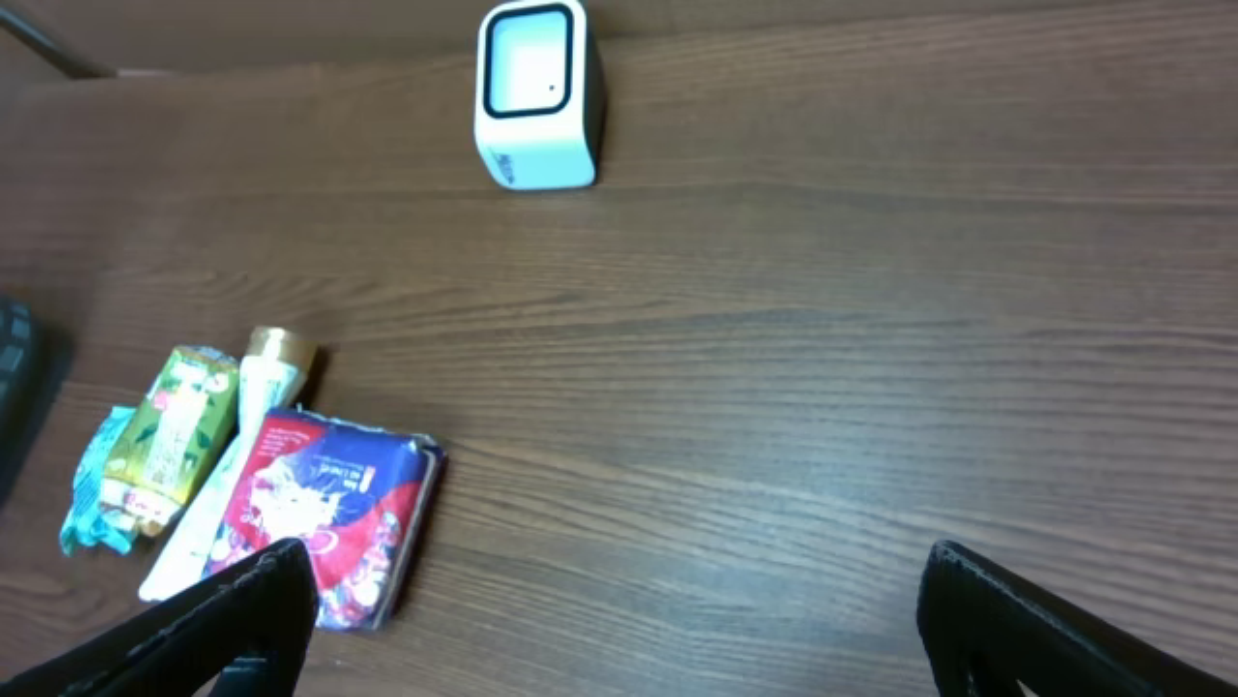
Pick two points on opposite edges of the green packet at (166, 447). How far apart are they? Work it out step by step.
Physical size ≈ 14.4 cm
Endpoints: (117, 526), (225, 356)
Size in the image = √((225 - 117)² + (526 - 356)²) = 201 px
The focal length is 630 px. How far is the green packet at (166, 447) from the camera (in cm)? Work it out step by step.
Depth = focal length × physical size / size in the image = 630 × 14.4 / 201 = 45.1 cm
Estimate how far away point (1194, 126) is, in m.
0.40
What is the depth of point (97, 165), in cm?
71.0
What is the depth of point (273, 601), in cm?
8.4
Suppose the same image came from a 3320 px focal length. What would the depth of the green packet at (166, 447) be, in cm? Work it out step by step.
Depth = focal length × physical size / size in the image = 3320 × 14.4 / 201 = 237.9 cm
